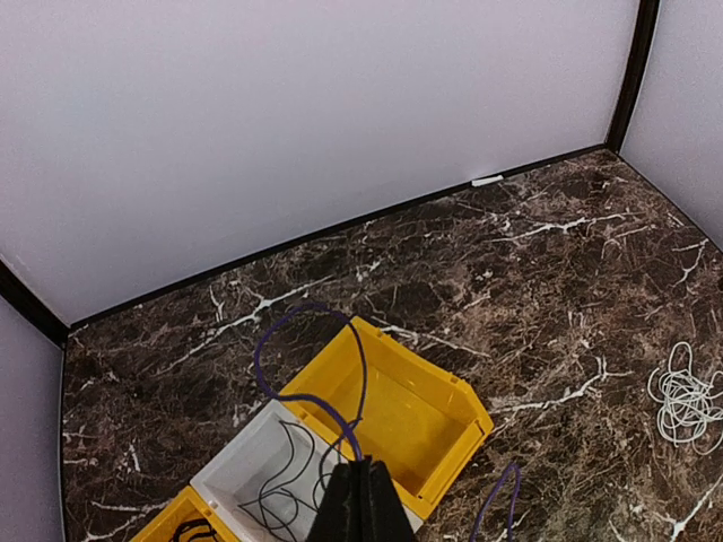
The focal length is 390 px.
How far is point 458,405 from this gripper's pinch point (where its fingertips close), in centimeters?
29.8

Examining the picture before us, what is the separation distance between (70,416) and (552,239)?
76.8 centimetres

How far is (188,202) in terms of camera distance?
50.7 cm

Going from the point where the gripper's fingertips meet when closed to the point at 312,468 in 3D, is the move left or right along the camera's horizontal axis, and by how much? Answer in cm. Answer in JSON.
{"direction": "left", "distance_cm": 4.5}

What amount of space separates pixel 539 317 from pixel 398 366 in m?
0.209

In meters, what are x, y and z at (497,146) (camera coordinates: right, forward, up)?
(0.258, 0.632, 0.225)

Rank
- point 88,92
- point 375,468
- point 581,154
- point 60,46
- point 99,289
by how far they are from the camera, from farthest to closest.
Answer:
1. point 581,154
2. point 99,289
3. point 88,92
4. point 60,46
5. point 375,468

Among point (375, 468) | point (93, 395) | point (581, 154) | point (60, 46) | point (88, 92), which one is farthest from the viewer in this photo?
point (581, 154)

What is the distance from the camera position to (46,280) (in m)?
0.489

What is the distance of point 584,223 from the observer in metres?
0.552

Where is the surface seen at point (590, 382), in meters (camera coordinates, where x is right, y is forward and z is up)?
(0.285, 0.392, -0.131)

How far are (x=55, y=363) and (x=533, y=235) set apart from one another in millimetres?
825

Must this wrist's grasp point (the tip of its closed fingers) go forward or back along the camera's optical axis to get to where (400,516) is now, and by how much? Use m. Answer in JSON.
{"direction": "back", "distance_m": 0.026}

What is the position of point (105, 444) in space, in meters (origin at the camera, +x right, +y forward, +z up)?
(-0.326, 0.406, -0.226)

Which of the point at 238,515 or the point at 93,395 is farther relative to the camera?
the point at 93,395

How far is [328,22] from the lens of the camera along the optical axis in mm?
395

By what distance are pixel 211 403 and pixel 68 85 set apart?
1.382 ft

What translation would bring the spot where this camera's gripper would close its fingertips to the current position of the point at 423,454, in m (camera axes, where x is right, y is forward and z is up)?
(0.072, 0.279, -0.136)

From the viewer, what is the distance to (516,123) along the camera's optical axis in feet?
1.995

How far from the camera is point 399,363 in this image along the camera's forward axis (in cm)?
38.2

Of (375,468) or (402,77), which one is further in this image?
(402,77)

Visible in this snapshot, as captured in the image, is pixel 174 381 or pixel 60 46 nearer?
pixel 60 46

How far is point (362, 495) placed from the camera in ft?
0.252

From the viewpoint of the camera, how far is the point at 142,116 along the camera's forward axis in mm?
396

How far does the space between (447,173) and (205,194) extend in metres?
0.398

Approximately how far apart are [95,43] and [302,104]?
0.271 meters

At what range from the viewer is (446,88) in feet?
1.695
